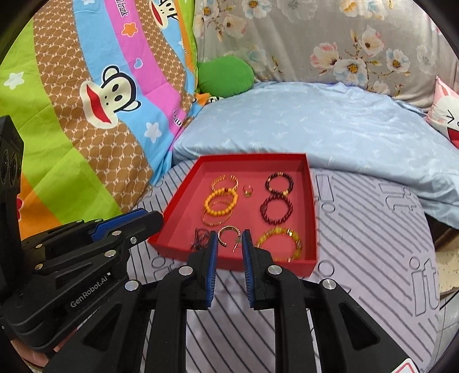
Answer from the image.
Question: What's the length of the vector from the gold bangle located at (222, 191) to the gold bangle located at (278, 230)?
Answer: 5.5 inches

